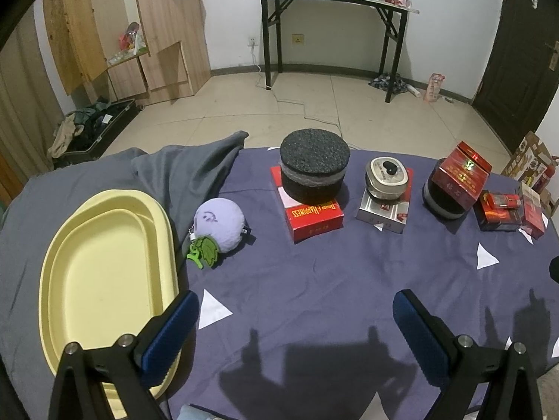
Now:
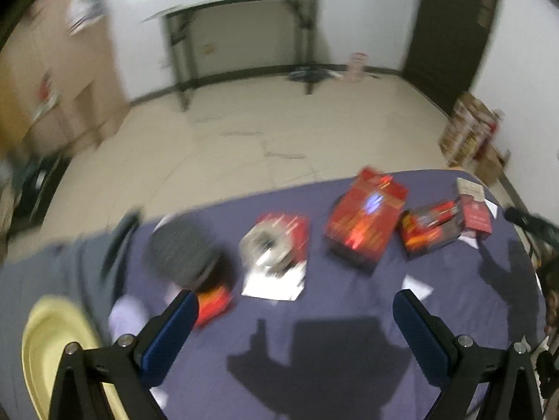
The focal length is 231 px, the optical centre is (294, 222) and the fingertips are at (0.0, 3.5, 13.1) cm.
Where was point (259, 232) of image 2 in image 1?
[384, 160]
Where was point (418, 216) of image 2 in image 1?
[494, 196]
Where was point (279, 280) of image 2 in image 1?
[386, 211]
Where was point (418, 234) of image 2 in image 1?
[493, 209]
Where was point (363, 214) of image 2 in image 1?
[465, 168]
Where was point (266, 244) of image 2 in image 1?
[387, 171]
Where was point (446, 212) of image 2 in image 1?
[513, 200]
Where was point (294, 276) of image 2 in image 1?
[399, 211]
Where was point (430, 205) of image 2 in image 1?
[501, 193]
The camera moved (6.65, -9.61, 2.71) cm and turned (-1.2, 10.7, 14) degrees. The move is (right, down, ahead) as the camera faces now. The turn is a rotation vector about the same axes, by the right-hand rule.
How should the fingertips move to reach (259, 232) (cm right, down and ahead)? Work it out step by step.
Match in image 1: (384, 160)
Lens distortion: too large to triangulate
Estimated depth ≈ 21.0 cm
Right of the camera = (x − centre x) × depth ÷ focal length = (259 − 294) × 21.0 ÷ 231 = -3.2 cm
Down from the camera = (y − centre y) × depth ÷ focal length = (232 − 222) × 21.0 ÷ 231 = 0.9 cm
Offset = (right, down, depth) − fingertips = (-3.2, 0.9, 21.0) − (0.0, 3.5, 13.1) = (-3.2, -2.6, 7.9) cm
Is that point where the fingertips would close? no
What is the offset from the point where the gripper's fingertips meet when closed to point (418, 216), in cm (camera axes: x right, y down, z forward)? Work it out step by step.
Match in image 1: (494, 196)
Lens distortion: too large to triangulate
Estimated depth ≈ 24.9 cm
Right of the camera ≈ 15.0 cm
Down from the camera ≈ -0.6 cm
Offset = (right, down, depth) − fingertips = (15.0, -0.6, 24.9) − (0.0, 3.5, 13.1) = (15.0, -4.1, 11.8) cm
Is that point where the fingertips would close? no
